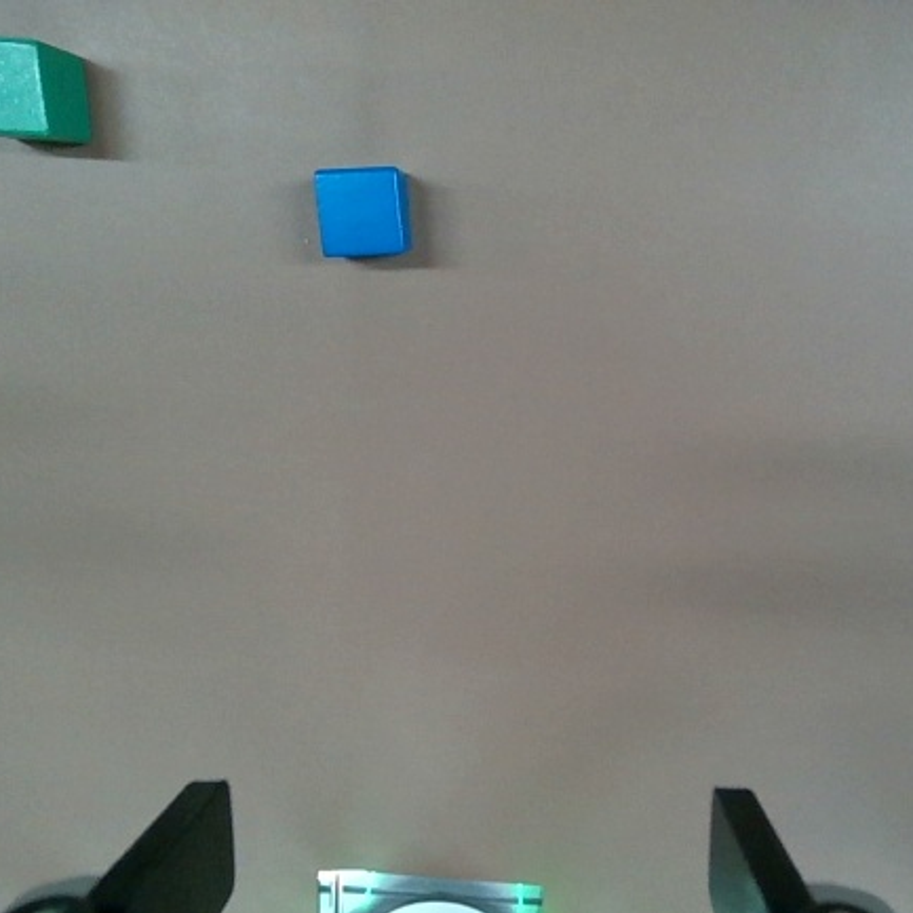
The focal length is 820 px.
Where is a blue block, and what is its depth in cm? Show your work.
Location: (363, 201)
Edge pixels: (359, 166), (366, 257)
Span in the image = √((366 − 359)² + (257 − 166)²) = 91 px
Physical span ≈ 5.1 cm
Depth = focal length × physical span / span in the image = 820 × 5.1 / 91 = 46.0 cm
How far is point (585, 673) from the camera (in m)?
0.645
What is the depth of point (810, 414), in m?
0.579
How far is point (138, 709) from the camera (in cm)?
65.2
